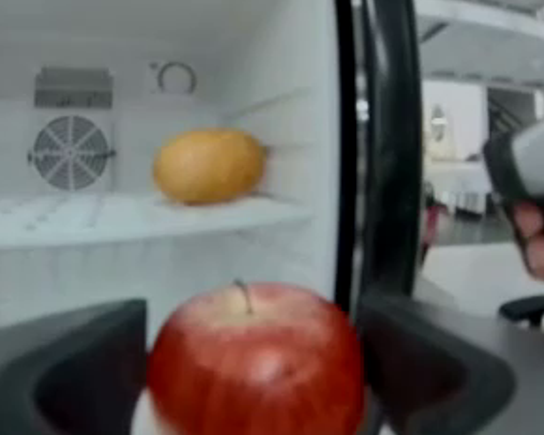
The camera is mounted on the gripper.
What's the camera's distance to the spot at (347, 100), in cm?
Approximately 17.6 cm.
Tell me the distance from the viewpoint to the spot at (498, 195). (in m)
Approximately 0.088 m.
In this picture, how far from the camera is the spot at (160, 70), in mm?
Approximately 291 mm.
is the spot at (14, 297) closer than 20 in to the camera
Yep.
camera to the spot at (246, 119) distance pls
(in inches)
Approximately 10.4 in.
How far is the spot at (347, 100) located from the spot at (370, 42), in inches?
Approximately 1.6 in.
